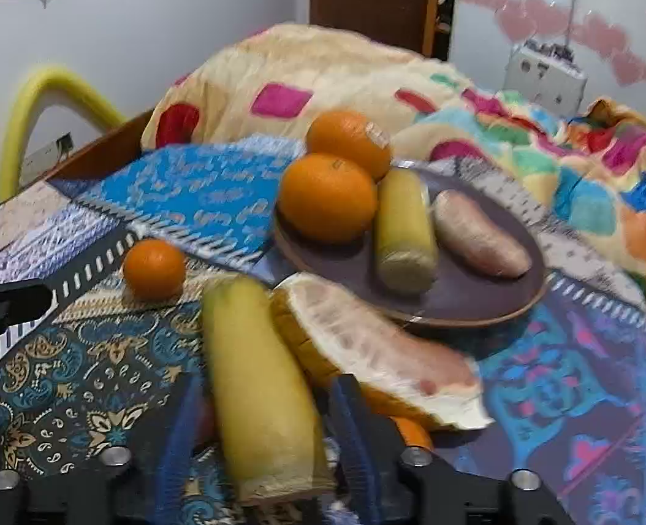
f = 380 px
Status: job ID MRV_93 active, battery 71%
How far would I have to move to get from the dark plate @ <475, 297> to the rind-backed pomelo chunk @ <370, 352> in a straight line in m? approx 0.100 m
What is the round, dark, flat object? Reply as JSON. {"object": "plate"}
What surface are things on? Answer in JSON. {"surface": "bed with a patterned cloth"}
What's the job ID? The job ID is MRV_93.
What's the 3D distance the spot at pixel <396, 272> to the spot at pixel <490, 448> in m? ~0.104 m
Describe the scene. A dark plate holding two oranges, a yellow cylindrical piece and a pinkish piece sits on a patterned cloth. More fruit lies around it, including a thick-rinded wedge and a long yellow piece between the gripper's jaws. Colorful bedding and a wall with pink hearts are in the background.
